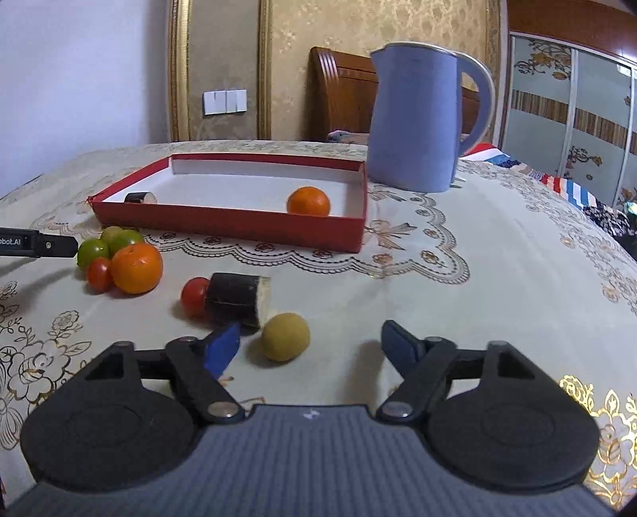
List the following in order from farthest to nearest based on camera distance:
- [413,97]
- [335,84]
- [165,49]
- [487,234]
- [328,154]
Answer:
[335,84] > [165,49] > [328,154] > [413,97] > [487,234]

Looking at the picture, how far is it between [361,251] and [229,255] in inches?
4.65

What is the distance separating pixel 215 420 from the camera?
5.3 centimetres

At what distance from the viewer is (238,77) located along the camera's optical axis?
987mm

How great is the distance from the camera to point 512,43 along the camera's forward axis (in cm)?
217.3

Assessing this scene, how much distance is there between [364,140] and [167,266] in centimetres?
107.2

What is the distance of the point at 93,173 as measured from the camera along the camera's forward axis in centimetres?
51.1

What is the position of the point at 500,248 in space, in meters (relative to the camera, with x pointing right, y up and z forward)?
(0.213, 0.004, 0.282)

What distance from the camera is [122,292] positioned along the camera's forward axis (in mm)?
203

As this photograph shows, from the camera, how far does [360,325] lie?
186 millimetres

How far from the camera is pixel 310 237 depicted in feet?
0.863

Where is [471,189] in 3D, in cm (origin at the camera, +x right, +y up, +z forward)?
(28.3, 10.9, 45.5)

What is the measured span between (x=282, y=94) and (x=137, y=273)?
3.930ft

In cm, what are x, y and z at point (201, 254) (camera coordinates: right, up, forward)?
(-9.7, -0.2, 25.5)

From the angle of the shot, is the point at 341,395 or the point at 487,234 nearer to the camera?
the point at 341,395

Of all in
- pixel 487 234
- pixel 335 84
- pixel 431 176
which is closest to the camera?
pixel 487 234

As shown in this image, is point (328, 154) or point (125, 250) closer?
point (125, 250)

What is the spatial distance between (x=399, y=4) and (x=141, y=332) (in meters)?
1.985

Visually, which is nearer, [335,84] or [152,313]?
[152,313]

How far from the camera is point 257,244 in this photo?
0.274m

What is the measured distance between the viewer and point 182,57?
0.816 m

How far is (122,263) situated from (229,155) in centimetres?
28.8

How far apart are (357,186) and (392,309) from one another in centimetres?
24.6
